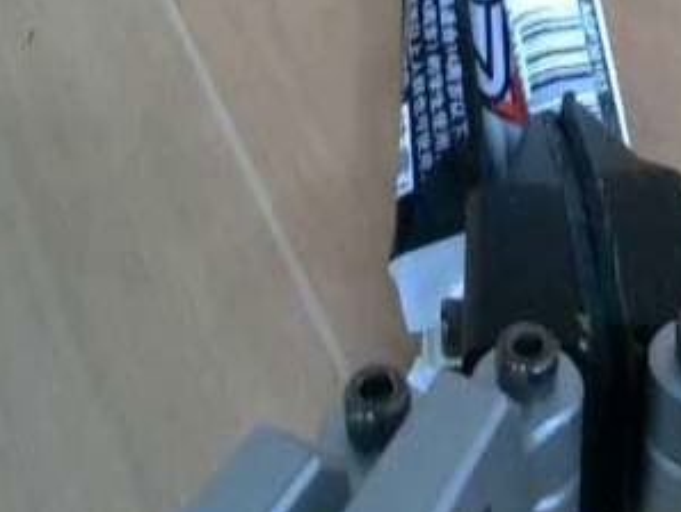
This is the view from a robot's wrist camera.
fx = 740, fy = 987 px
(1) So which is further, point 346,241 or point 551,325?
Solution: point 346,241
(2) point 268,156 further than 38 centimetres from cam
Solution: No
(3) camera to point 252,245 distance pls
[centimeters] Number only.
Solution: 17.5
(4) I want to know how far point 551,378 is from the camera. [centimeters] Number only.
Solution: 8.6
